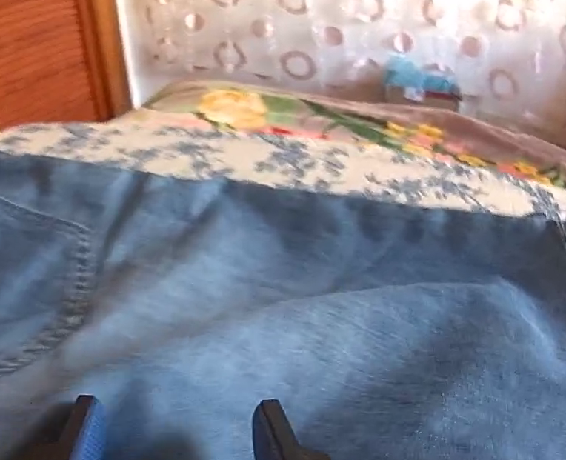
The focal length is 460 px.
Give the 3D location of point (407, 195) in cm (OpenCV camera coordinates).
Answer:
(9.3, -2.7, 33.2)

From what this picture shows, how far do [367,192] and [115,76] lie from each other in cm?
128.5

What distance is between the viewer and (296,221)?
26.4 cm

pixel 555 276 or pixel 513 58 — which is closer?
pixel 555 276

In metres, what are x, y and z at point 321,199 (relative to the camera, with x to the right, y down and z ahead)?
(0.024, -0.018, 0.274)

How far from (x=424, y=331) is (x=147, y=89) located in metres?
2.366

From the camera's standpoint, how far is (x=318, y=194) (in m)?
0.277

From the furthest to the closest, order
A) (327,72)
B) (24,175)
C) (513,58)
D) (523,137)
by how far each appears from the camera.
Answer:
(327,72)
(513,58)
(523,137)
(24,175)

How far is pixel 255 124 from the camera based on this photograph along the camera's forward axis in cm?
119.7

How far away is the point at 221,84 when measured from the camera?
1410 millimetres

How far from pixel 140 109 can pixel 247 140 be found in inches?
38.45

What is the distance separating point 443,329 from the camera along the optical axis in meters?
0.190

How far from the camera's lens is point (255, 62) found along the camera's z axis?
2.052 m

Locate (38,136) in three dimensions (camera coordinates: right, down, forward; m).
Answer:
(-0.263, -0.112, 0.448)

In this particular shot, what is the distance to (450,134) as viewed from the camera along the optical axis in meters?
1.203

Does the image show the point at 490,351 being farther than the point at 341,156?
No

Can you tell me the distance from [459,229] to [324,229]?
83mm

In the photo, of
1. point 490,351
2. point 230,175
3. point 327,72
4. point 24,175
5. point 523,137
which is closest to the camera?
point 490,351

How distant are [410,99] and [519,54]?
1.898 feet

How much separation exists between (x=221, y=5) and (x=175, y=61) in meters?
0.398

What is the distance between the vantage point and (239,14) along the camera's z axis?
1944 millimetres

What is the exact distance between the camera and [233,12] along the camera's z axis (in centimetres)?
194.4

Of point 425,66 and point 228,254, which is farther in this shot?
point 425,66
